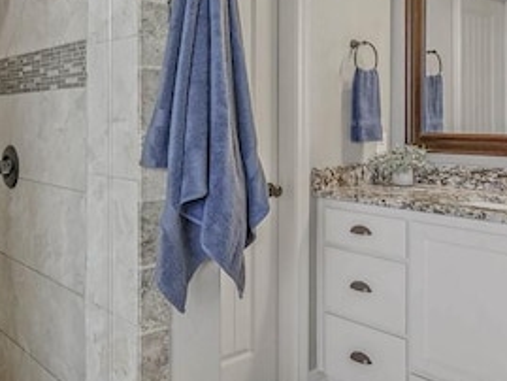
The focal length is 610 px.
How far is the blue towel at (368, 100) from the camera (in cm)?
283.2
